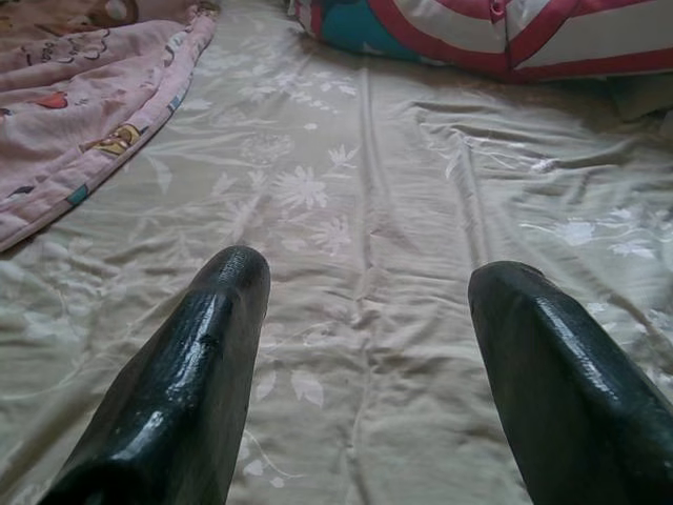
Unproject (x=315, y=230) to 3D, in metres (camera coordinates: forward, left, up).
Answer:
(0.548, 0.028, 0.026)

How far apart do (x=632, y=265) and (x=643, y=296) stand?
53mm

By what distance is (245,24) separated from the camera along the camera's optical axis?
102.0cm

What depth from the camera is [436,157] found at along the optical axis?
0.673m

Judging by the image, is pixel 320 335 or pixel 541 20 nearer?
pixel 320 335

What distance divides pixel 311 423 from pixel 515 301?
0.333 metres

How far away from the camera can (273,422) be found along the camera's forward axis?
37.3cm

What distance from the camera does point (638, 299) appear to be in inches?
18.86

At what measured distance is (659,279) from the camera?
50.6 centimetres

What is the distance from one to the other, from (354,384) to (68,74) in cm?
76.5

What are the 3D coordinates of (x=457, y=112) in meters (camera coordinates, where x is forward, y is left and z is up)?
(0.765, -0.218, 0.252)

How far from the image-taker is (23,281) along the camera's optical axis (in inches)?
18.30

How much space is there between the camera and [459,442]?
36.7 centimetres

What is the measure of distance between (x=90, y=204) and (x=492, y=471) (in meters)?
0.560

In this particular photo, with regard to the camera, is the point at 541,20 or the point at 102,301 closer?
the point at 102,301

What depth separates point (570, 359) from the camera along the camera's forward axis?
63 millimetres

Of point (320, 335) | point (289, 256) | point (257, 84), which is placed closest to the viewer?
point (320, 335)

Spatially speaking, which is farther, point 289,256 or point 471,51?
point 471,51

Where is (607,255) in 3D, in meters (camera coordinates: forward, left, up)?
(0.536, -0.346, -0.006)

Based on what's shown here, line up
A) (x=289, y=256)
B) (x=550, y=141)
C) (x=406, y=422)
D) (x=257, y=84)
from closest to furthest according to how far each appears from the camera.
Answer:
(x=406, y=422)
(x=289, y=256)
(x=550, y=141)
(x=257, y=84)

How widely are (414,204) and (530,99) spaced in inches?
16.00

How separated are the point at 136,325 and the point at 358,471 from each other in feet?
0.856

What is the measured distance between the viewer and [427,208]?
58.8 centimetres
